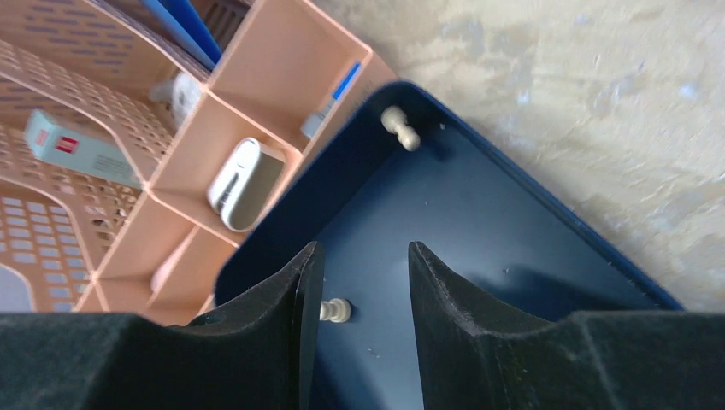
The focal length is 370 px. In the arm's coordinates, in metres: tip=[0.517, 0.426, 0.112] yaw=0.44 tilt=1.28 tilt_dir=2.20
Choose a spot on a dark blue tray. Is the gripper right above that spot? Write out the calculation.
Dark blue tray: at (379, 196)
Spot straight below the gripper: (446, 277)
Offset right in the picture ≈ -0.043 m
Offset up in the picture ≈ 0.058 m
Picture right, in the arm's axes = (cos(yaw), sin(yaw)) = (cos(0.44), sin(0.44)) = (0.905, 0.426)
Picture up, in the arm's axes = (-sin(yaw), cos(yaw)) = (-0.426, 0.905)
Move = offset right * picture right + offset up * picture up = -0.043 * (0.905, 0.426) + 0.058 * (-0.426, 0.905) = (-0.064, 0.034) m
New position = tip + move = (0.517, 0.426) + (-0.064, 0.034) = (0.453, 0.460) m
Distance to move = sqrt((-0.064)^2 + 0.034^2) = 0.072 m
Lined up (within 0.02 m)? 0.072 >= 0.02, so no
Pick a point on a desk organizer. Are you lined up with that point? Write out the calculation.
Desk organizer: at (89, 51)
Spot straight below the gripper: (446, 277)
Offset right in the picture ≈ -0.343 m
Offset up in the picture ≈ 0.253 m
Picture right, in the arm's axes = (cos(yaw), sin(yaw)) = (cos(0.44), sin(0.44)) = (0.905, 0.426)
Picture up, in the arm's axes = (-sin(yaw), cos(yaw)) = (-0.426, 0.905)
Move = offset right * picture right + offset up * picture up = -0.343 * (0.905, 0.426) + 0.253 * (-0.426, 0.905) = (-0.418, 0.083) m
New position = tip + move = (0.517, 0.426) + (-0.418, 0.083) = (0.099, 0.509) m
Distance to move = sqrt((-0.418)^2 + 0.083^2) = 0.426 m
Lined up (within 0.02 m)? 0.426 >= 0.02, so no
